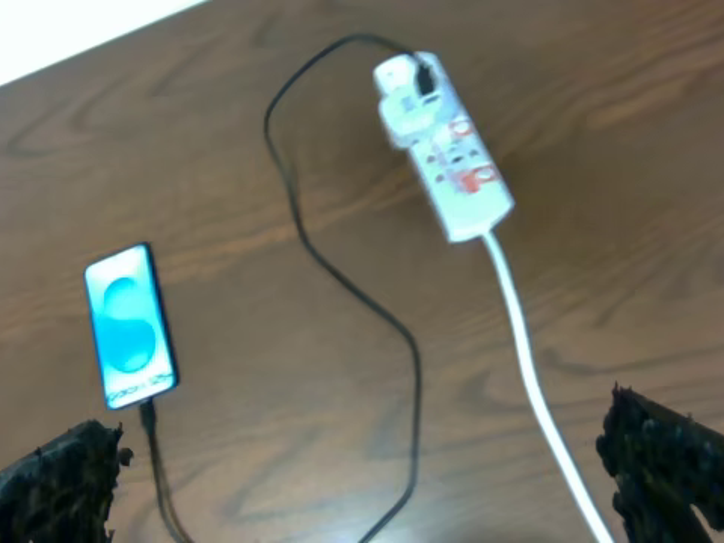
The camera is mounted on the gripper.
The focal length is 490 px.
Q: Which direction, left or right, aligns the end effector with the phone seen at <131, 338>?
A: left
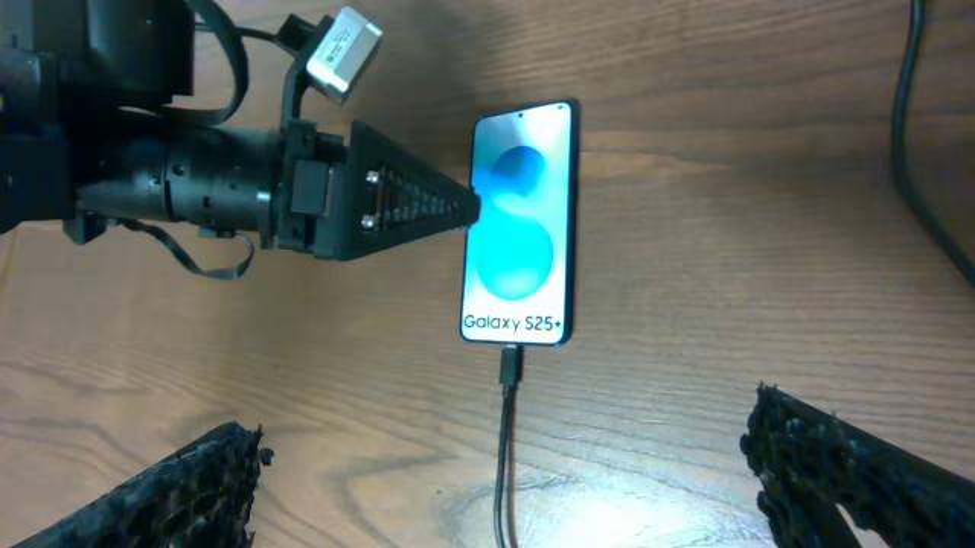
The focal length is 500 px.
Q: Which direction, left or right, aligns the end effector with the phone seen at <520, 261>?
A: right
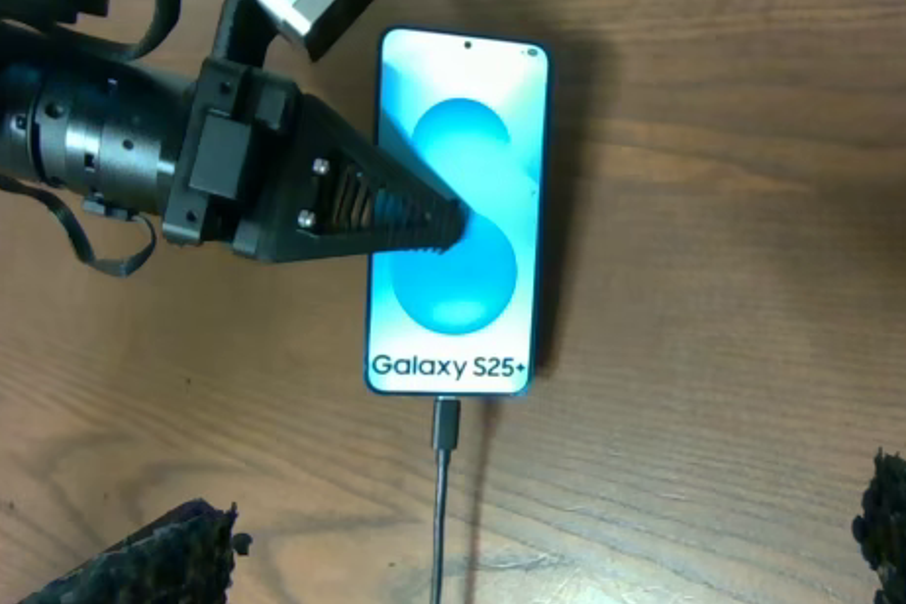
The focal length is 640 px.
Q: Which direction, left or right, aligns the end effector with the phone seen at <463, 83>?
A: left
